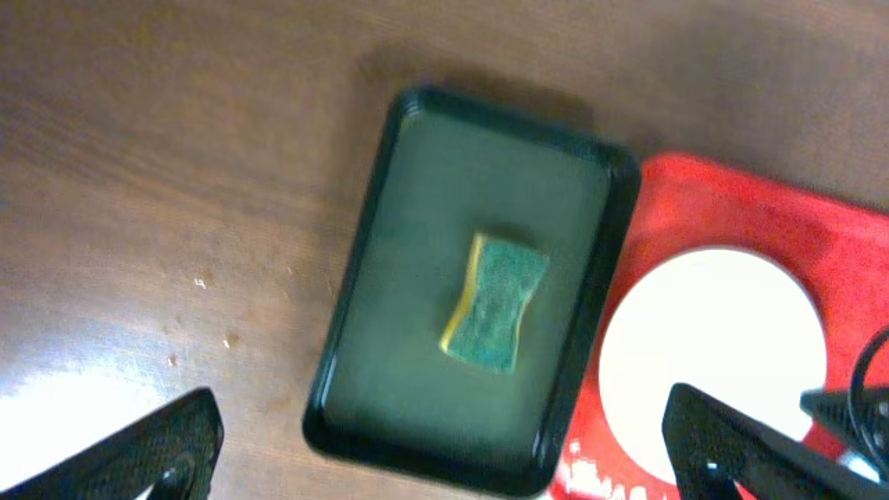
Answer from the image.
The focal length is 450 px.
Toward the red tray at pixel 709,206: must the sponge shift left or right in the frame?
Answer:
right
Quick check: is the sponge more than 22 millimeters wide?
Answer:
yes
